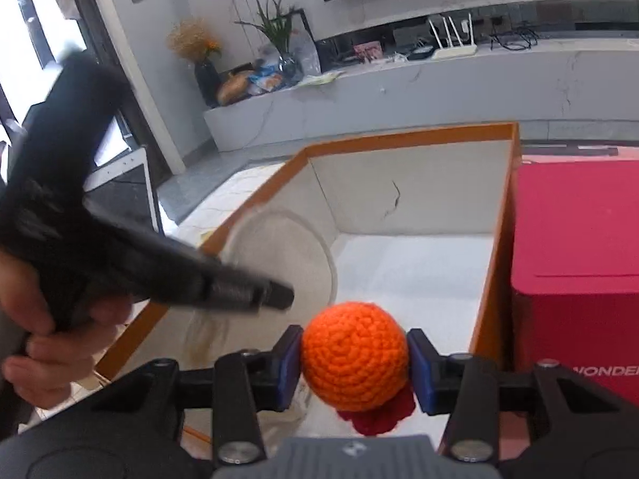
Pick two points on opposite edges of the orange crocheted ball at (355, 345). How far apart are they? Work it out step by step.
Physical size ≈ 3.5 cm
Opposite edges: (355, 301), (355, 412)
Apparent size = 412 − 301 = 111 px
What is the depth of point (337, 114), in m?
1.913
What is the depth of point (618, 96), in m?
1.233
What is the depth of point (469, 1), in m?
1.492
